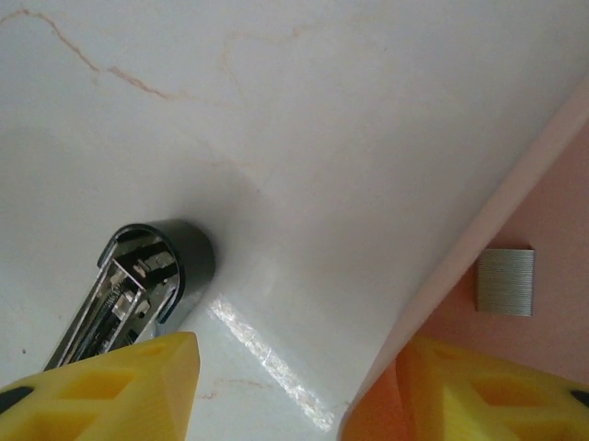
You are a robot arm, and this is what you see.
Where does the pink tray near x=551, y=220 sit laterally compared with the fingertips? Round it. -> For the pink tray near x=551, y=220: 6 centimeters right.
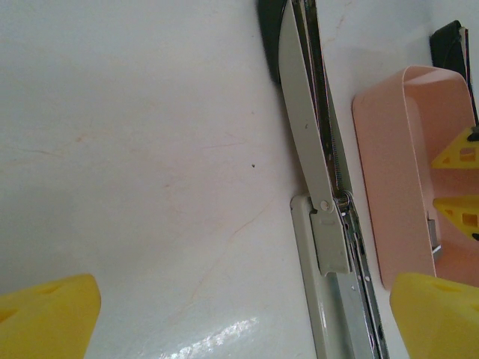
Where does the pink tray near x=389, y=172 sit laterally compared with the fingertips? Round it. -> For the pink tray near x=389, y=172: 11 centimeters right.
